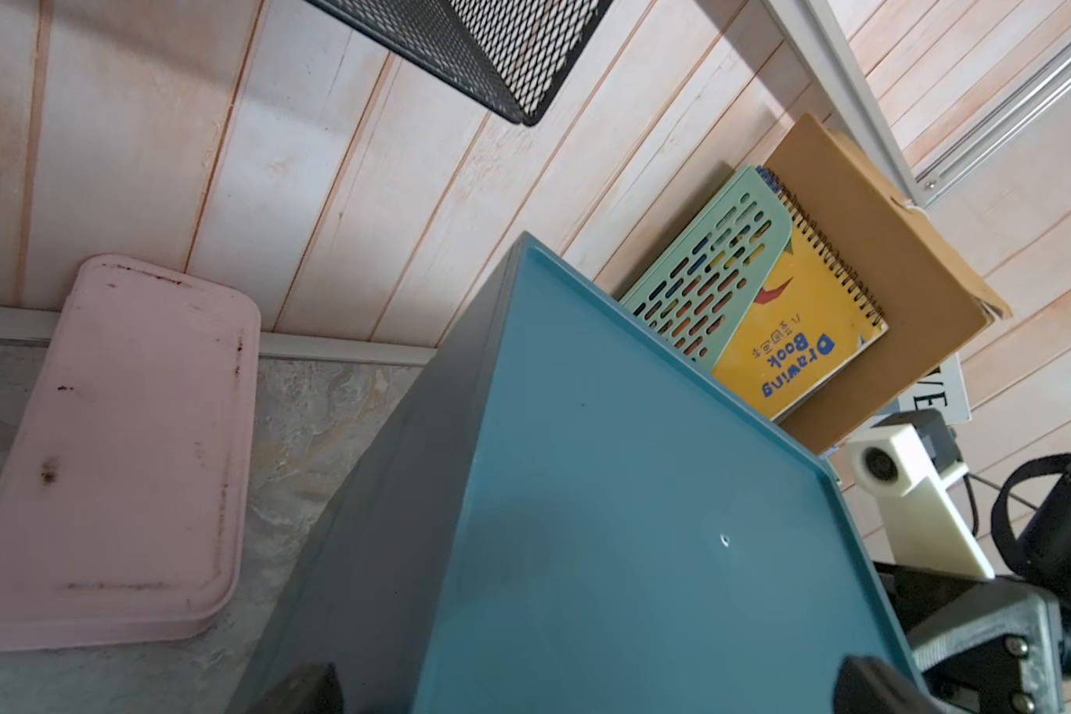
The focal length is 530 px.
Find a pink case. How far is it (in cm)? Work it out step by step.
Position in the image: (116, 454)
Opposite edges: (80, 646), (194, 277)
Size in pixels = sqrt((194 - 80)^2 + (646 - 277)^2) = 386 px
Actual size ≈ 19.9 cm
Distance = focal length * actual size / size in pixels = 530 * 19.9 / 386 = 27.3 cm
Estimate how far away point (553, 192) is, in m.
0.45
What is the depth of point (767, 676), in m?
0.15
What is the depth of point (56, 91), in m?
0.25
